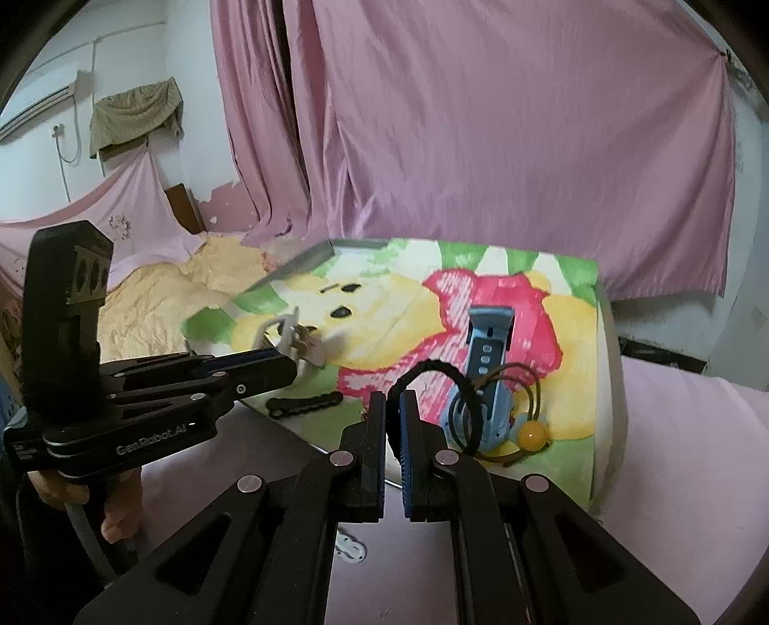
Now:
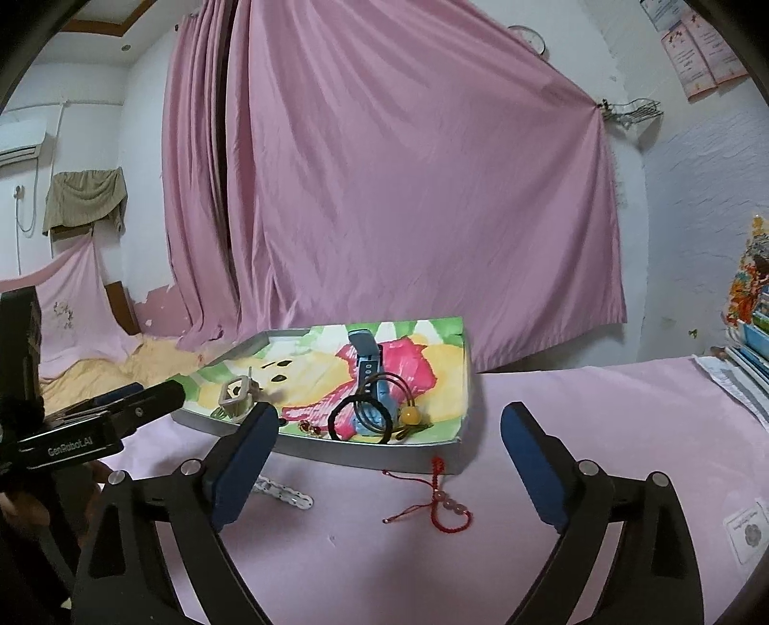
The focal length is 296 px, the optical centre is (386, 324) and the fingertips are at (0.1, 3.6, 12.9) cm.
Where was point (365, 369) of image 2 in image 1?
[481, 354]
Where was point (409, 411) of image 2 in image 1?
[532, 429]
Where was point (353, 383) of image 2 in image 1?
[445, 339]
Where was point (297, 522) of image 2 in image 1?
[340, 580]
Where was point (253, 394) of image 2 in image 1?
[299, 350]
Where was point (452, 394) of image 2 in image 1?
[582, 385]
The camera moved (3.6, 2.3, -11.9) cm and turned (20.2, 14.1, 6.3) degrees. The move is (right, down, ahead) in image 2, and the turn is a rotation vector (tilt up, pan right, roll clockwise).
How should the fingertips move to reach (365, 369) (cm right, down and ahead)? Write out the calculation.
Same point in image 1: (481, 354)
Lens distortion: small
With the camera's turn undone = (481, 354) rotated by (-20.2, -14.1, -6.3) degrees = (419, 456)
Shift in y = 456 − 369 = 87 px
Pixels from centre = 456 − 324 = 132 px
Depth = (focal length × move down − pixels from centre × move ahead) ÷ shift = (296 × 2.3 − 132 × (-11.9)) ÷ 87 = (680.8 − (-1570.8)) ÷ 87 = 2251.6 ÷ 87 = 25.9 cm
Right of the camera = (x − centre x) × depth ÷ focal length = (365 − 386) × 25.9 ÷ 296 = -1.8 cm
Down from the camera = (y − centre y) × depth ÷ focal length = (369 − 324) × 25.9 ÷ 296 = 3.9 cm
Offset = (right, down, depth) − fingertips = (-1.8, 3.9, 25.9) − (0.1, 3.6, 12.9) = (-1.9, 0.3, 13.0) cm
Is that point where the fingertips would close? no
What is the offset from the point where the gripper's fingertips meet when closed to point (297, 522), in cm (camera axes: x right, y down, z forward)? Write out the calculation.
Same point in image 1: (340, 580)
Lens distortion: too large to triangulate
Depth ≈ 16.8 cm
Right of the camera ≈ -6.3 cm
Down from the camera ≈ 14.0 cm
Offset = (right, down, depth) − fingertips = (-6.3, 14.0, 16.8) − (0.1, 3.6, 12.9) = (-6.4, 10.4, 3.9) cm
Is that point where the fingertips would close? no
